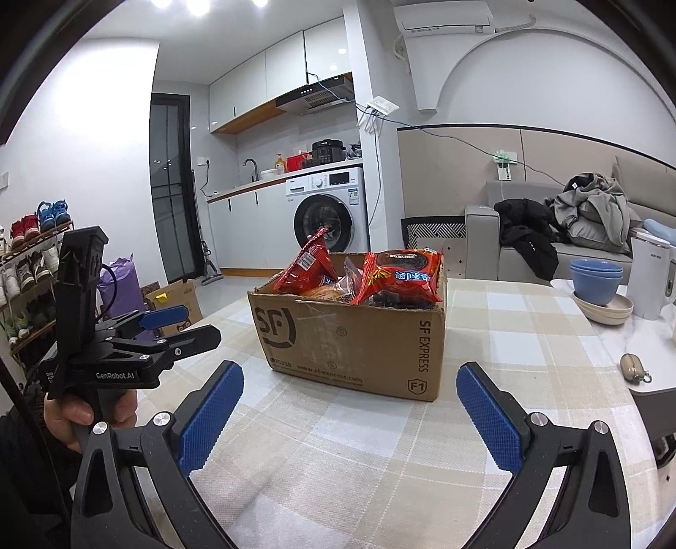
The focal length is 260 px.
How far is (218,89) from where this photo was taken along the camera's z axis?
8.034ft

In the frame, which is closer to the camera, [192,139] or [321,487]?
[321,487]

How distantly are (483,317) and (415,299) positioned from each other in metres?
0.247

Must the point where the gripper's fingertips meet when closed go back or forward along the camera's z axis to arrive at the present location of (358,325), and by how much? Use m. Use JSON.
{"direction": "forward", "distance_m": 0.094}

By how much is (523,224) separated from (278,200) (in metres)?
2.270

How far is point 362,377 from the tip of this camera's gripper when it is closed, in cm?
12.8

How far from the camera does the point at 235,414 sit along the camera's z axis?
233 mm

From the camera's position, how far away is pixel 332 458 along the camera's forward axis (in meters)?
0.186

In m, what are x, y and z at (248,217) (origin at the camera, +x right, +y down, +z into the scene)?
(-1.197, -0.895, 2.796)

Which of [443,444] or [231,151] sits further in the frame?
[231,151]

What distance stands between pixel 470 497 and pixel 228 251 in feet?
11.644

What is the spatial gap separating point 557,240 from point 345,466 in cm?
206.1

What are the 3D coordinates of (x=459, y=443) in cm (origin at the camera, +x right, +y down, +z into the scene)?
(9.6, 13.1, 18.4)

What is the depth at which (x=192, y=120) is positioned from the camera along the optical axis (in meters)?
2.510

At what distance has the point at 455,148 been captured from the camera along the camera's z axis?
2.273m

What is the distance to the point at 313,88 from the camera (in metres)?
1.947

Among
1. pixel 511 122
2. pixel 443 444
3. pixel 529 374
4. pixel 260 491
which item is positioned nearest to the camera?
pixel 260 491

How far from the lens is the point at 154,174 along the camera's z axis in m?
2.357

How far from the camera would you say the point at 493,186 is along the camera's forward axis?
2.154 m

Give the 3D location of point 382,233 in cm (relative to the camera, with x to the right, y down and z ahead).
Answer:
(27.2, -50.6, 213.8)

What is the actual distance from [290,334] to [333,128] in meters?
2.970

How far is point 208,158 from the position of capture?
2898mm

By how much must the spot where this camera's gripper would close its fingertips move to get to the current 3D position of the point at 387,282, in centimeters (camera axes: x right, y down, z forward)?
(3.0, -4.6, 8.4)

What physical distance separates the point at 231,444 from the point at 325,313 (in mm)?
158

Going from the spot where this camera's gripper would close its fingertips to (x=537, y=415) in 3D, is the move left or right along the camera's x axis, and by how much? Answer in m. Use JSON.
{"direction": "right", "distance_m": 0.059}

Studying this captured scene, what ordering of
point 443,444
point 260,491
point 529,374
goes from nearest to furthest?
point 260,491 < point 443,444 < point 529,374

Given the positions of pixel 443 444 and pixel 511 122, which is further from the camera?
pixel 511 122
